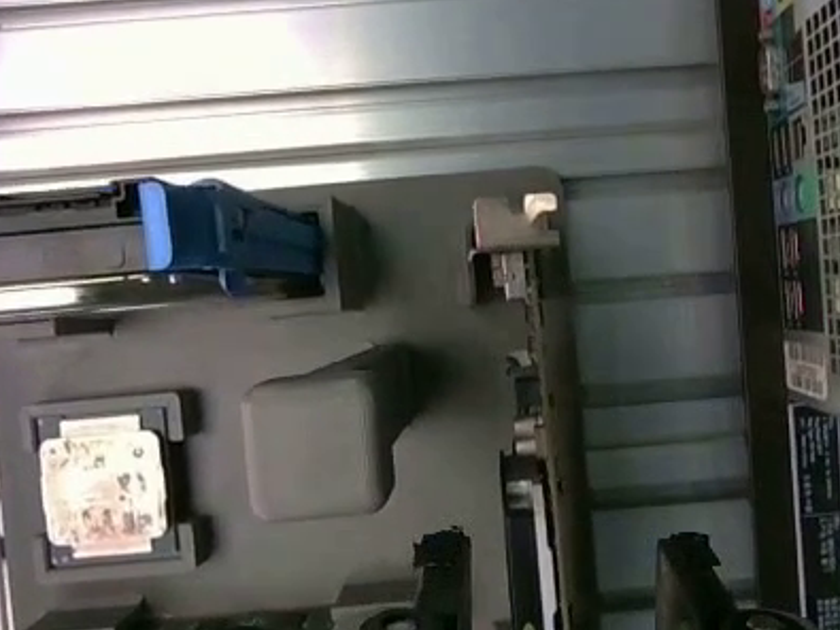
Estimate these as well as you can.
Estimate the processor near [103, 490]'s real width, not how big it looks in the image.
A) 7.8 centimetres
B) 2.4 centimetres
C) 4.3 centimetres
C

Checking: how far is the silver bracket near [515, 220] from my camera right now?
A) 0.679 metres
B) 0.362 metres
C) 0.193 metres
C

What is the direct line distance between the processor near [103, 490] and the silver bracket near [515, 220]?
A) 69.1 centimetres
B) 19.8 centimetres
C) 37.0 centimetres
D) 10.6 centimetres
B

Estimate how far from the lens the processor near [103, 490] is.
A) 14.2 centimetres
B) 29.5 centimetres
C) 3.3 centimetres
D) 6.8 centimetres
B

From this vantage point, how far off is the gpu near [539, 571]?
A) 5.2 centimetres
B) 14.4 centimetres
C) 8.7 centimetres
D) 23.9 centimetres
D

